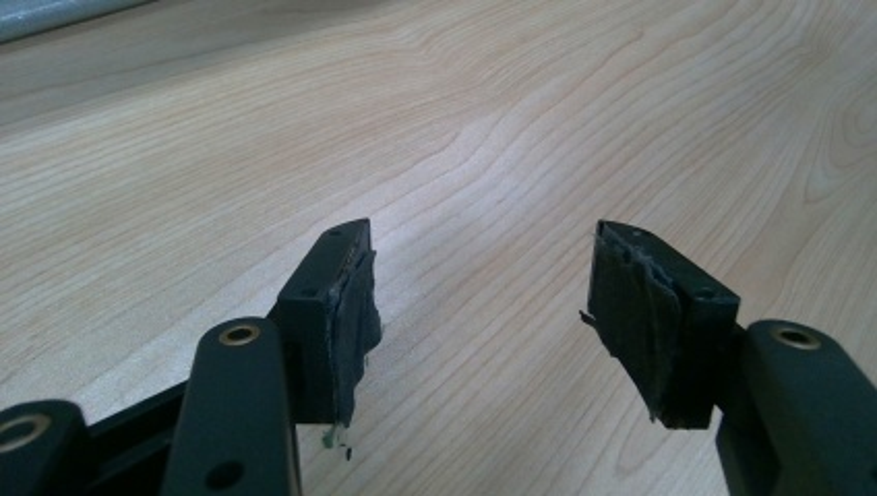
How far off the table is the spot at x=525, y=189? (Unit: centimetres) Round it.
Its height is 0 cm.
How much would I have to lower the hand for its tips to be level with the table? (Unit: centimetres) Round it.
I'd estimate 5 cm.
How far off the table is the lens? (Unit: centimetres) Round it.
It's 14 cm up.
